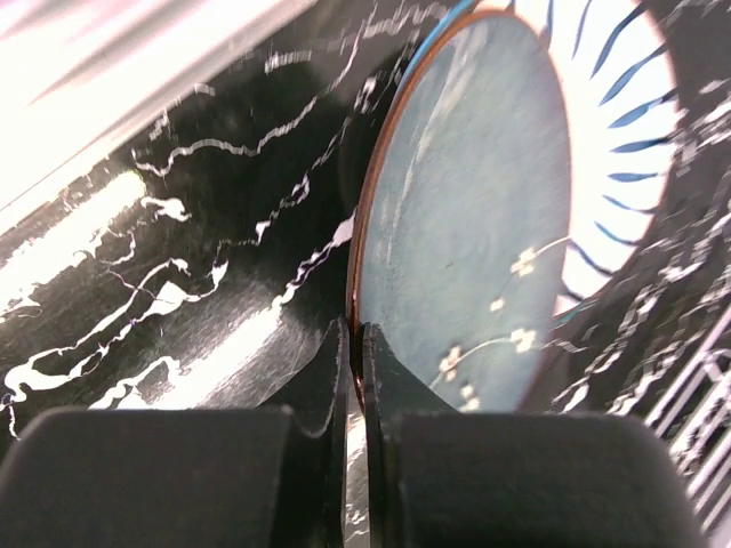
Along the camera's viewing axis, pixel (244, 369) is 0.260 meters out.
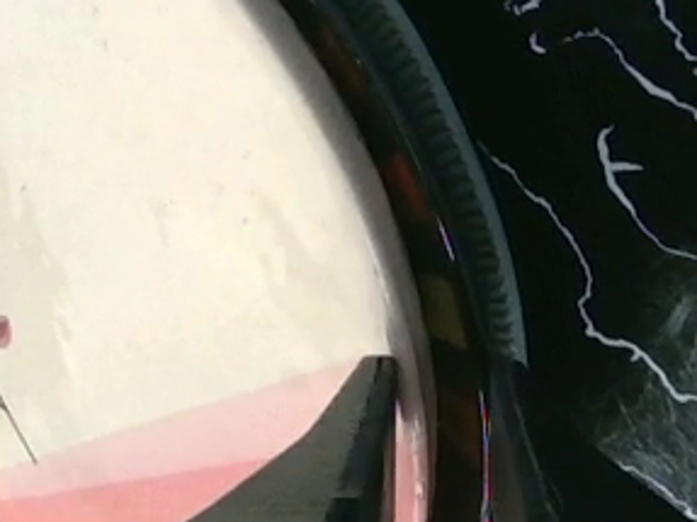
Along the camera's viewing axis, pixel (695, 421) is 0.171 meters out.
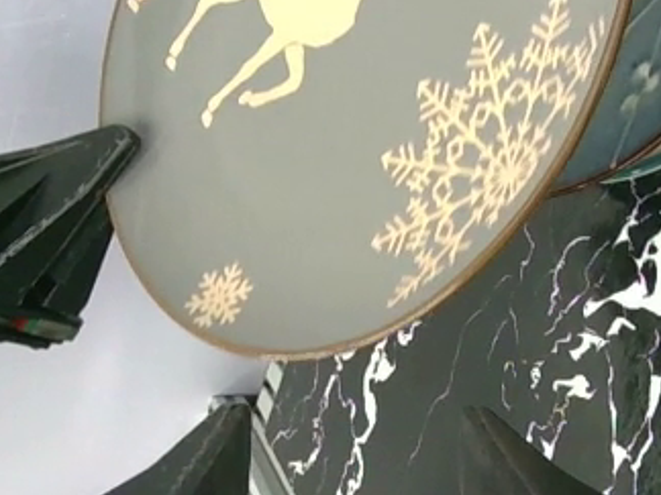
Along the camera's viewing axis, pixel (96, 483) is 0.705 meters out.
